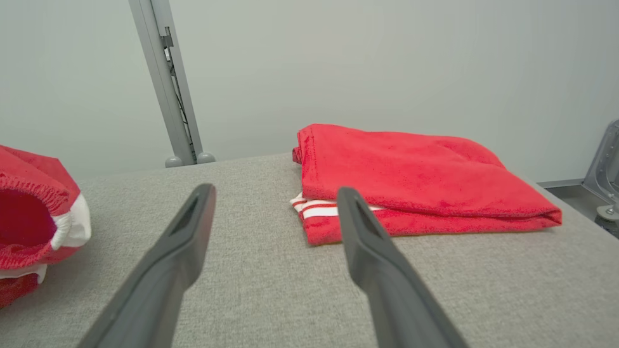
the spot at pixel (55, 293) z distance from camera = 199 millimeters.
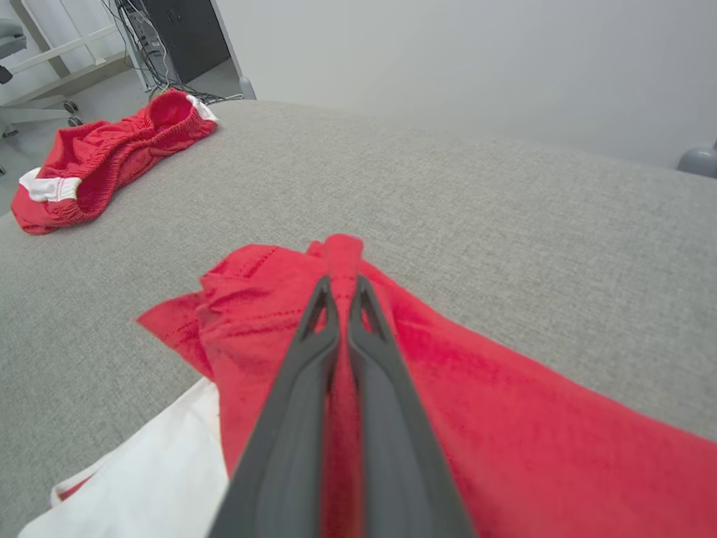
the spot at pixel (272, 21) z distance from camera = 754 millimeters.
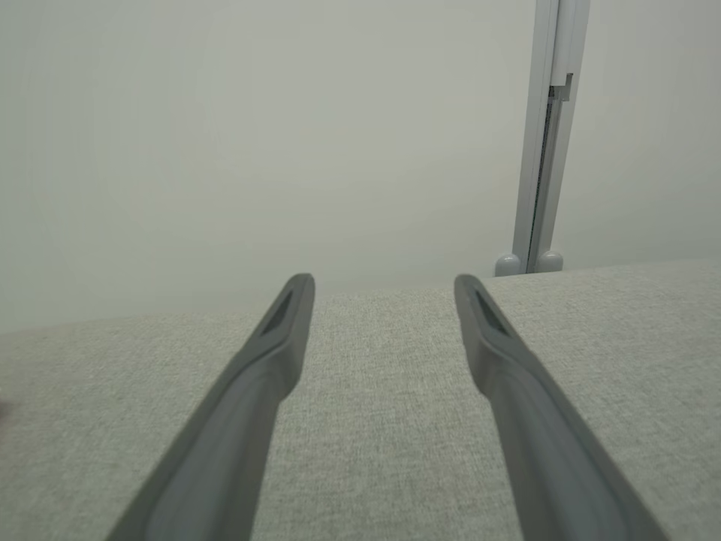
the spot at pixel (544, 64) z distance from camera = 444 millimeters.
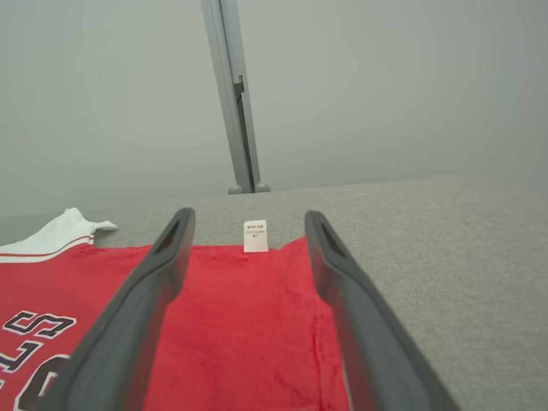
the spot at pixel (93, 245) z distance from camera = 322 millimeters.
